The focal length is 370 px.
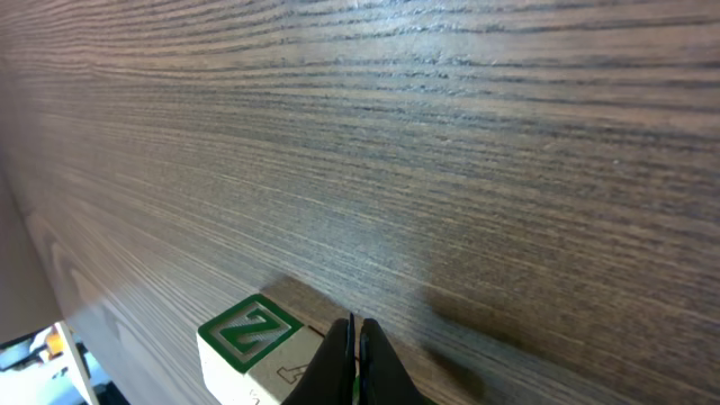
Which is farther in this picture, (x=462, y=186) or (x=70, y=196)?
(x=70, y=196)

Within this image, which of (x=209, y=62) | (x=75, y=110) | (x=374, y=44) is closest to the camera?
(x=374, y=44)

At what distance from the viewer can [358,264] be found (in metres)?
0.113

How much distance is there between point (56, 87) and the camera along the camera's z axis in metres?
0.246

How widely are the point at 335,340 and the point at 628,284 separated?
5.8 cm

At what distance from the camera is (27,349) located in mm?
1509

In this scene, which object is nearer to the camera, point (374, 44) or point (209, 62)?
point (374, 44)

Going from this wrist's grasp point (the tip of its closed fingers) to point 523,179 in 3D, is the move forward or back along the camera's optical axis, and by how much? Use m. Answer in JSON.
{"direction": "back", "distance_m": 0.021}

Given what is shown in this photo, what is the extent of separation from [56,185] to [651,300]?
0.430 meters

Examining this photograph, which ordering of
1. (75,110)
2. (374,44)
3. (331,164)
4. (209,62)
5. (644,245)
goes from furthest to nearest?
(75,110)
(209,62)
(331,164)
(374,44)
(644,245)

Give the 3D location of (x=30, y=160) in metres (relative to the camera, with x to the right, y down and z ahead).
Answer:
(-0.338, -0.043, 0.374)

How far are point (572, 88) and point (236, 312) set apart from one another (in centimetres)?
13.4

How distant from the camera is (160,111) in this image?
0.163 meters

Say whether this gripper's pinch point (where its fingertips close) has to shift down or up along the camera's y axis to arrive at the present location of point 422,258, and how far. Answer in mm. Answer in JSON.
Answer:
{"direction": "up", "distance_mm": 20}

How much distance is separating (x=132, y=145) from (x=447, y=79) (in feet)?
0.600

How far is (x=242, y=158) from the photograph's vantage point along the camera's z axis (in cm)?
13.4

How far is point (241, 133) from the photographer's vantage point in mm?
129

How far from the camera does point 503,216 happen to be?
7.9cm

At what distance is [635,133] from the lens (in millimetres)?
61

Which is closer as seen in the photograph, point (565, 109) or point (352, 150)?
point (565, 109)

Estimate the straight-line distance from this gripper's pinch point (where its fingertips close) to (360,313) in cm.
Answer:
2.5

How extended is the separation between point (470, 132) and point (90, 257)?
0.386 meters

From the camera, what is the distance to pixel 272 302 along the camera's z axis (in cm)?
15.2

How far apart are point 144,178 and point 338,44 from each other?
6.12 inches

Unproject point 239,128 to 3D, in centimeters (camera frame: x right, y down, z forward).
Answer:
(-4.2, -2.6, 12.9)

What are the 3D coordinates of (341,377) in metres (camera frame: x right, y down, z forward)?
(-0.003, 0.031, 0.064)

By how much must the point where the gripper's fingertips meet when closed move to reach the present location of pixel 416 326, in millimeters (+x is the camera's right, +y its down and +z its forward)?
(18, 1, 11)
